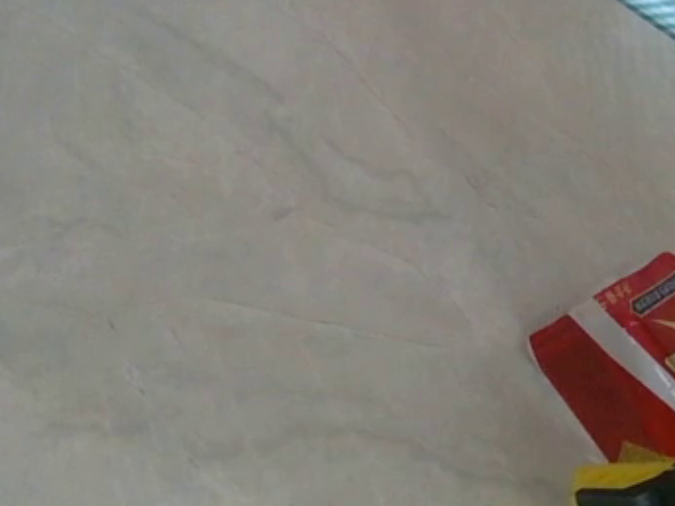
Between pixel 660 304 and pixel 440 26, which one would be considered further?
pixel 440 26

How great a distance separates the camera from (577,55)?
0.463 metres

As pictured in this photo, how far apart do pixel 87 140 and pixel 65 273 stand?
61mm

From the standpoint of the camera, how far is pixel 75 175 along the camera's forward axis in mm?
314

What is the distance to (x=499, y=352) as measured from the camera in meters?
0.348

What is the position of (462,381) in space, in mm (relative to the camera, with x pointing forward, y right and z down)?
(334, 55, 56)

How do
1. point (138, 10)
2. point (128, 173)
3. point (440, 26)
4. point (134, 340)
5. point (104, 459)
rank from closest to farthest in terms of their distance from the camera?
point (104, 459) < point (134, 340) < point (128, 173) < point (138, 10) < point (440, 26)

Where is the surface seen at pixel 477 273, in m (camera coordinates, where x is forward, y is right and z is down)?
(0.363, 0.067, 0.010)

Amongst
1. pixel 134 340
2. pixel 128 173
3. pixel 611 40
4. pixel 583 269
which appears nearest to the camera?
pixel 134 340

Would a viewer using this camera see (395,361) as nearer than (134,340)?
No

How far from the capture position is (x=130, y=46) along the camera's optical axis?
0.350 m

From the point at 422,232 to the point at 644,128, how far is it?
184 mm

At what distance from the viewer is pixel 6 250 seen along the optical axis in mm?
291

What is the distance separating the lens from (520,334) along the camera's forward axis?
0.357 metres

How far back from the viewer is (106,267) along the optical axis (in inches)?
11.87

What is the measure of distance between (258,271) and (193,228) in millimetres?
32

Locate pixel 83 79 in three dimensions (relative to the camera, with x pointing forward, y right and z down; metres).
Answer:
(0.335, -0.108, -0.074)

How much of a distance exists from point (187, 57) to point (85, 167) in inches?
3.02

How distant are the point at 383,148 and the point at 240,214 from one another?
3.35 inches

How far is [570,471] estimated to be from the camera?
33.3 centimetres

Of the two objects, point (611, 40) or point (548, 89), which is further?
point (611, 40)

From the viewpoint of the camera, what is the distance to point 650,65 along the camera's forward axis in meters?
0.486

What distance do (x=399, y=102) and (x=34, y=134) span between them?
0.571 ft
